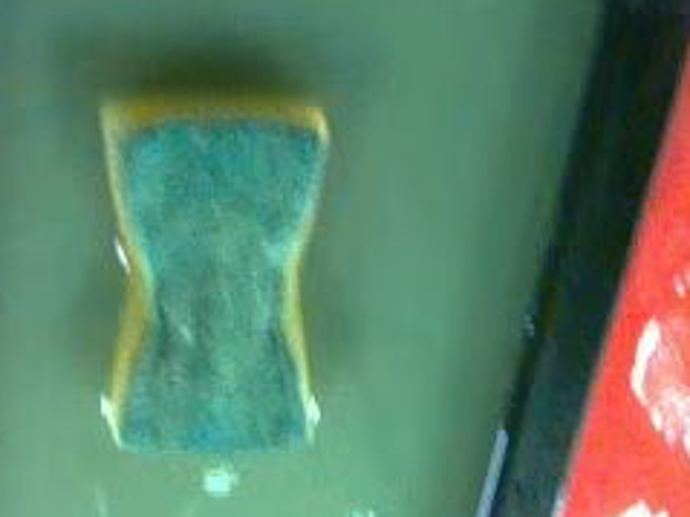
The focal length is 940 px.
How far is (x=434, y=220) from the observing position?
0.896ft

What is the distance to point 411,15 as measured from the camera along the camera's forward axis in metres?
0.253

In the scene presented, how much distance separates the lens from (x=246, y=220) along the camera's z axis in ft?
0.785

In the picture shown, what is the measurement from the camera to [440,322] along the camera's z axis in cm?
28.4

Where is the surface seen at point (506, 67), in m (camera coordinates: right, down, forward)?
(0.045, -0.053, 0.261)

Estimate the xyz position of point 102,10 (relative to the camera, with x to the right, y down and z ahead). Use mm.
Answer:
(-62, -64, 240)

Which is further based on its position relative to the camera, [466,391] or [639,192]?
[466,391]

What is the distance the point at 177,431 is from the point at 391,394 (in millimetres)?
69

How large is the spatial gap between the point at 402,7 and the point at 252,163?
0.200ft

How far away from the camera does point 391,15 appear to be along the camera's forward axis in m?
0.252

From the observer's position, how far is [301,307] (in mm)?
276

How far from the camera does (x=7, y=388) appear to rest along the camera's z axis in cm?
26.9

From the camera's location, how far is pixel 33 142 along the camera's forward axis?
0.248 m

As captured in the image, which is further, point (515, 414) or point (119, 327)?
point (515, 414)

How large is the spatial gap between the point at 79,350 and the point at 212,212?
0.066 meters

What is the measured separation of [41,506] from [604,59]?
0.211 m

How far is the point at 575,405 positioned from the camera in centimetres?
27.0

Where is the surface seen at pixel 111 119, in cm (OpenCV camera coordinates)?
(-6.1, -3.6, 24.6)

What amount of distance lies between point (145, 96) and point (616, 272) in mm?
135

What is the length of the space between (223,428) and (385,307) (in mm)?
60

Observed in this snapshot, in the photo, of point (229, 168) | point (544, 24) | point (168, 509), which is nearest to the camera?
point (229, 168)

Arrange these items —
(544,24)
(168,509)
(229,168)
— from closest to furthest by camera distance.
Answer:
(229,168), (544,24), (168,509)
